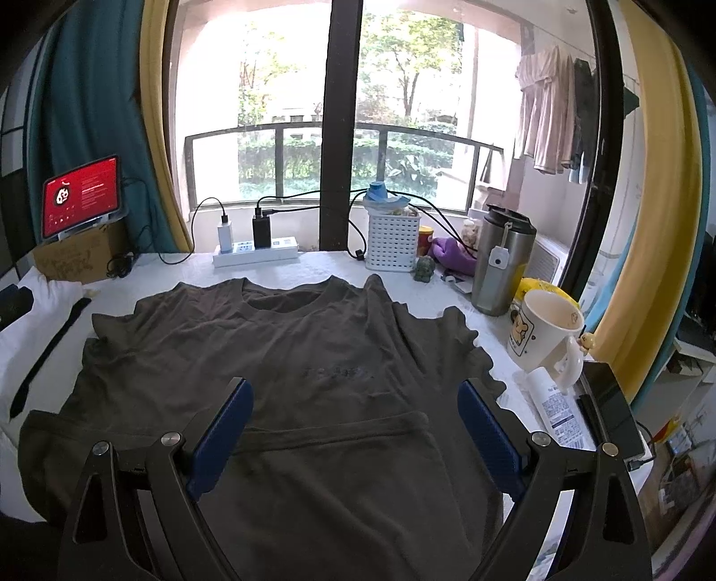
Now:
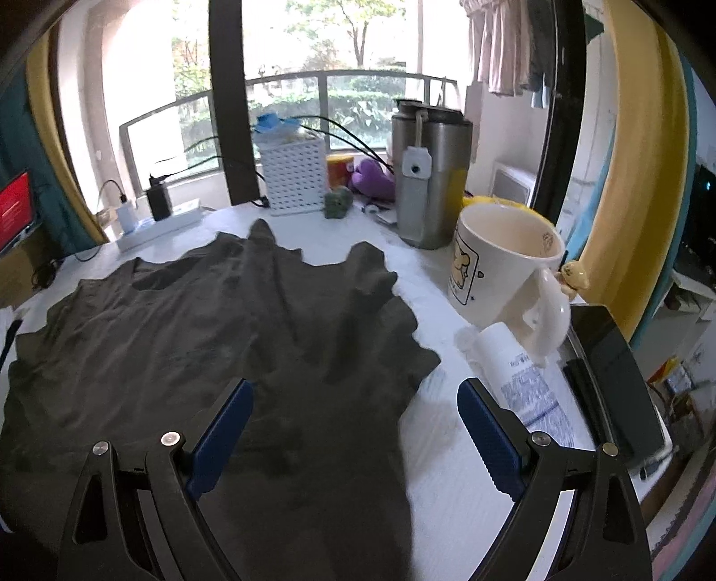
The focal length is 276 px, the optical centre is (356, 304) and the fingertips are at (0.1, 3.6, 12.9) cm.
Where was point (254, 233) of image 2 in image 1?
[374, 285]
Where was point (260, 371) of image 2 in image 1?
[396, 385]
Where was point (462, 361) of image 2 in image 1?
[516, 389]
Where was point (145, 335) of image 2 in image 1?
[279, 349]
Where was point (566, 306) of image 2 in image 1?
[581, 359]
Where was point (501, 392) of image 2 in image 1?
[542, 405]
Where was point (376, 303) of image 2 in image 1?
[466, 349]
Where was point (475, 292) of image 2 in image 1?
[528, 348]
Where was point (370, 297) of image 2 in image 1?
[463, 345]
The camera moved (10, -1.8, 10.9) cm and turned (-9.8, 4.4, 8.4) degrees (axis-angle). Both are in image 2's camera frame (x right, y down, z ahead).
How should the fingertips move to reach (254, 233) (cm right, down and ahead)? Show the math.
Same point in image 1: (374, 285)
Lens distortion: too large to triangulate
Depth by eye ~ 29.0 cm
Right of the camera ~ -11.6 cm
Down from the camera ~ -8.1 cm
Offset = (right, down, depth) - fingertips = (-11.6, -8.1, 29.0) - (0.1, 3.6, 12.9) = (-11.7, -11.7, 16.1) cm
Between the fingers? no
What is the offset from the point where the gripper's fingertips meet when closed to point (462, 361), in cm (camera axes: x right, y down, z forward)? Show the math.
Same point in image 1: (516, 389)
Lens distortion: too large to triangulate
Depth by eye ~ 19.7 cm
Right of the camera ~ 8.1 cm
Down from the camera ~ 4.3 cm
Offset = (right, down, depth) - fingertips = (8.1, 4.3, 19.7) - (0.1, 3.6, 12.9) = (8.0, 0.7, 6.8) cm
Between the fingers? no
